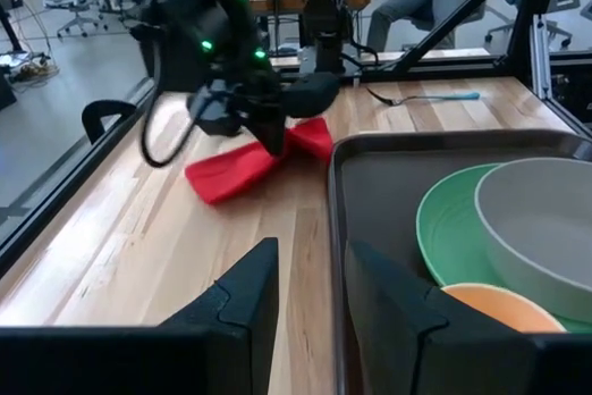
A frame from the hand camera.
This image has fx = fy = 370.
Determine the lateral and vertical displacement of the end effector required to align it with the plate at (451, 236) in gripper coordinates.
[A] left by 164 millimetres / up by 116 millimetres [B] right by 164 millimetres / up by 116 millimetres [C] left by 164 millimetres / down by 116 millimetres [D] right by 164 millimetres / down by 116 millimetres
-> D
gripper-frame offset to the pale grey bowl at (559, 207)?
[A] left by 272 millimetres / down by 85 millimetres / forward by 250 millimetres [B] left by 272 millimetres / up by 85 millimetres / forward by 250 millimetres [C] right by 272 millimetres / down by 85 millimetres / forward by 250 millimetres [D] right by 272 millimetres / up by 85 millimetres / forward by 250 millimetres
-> C
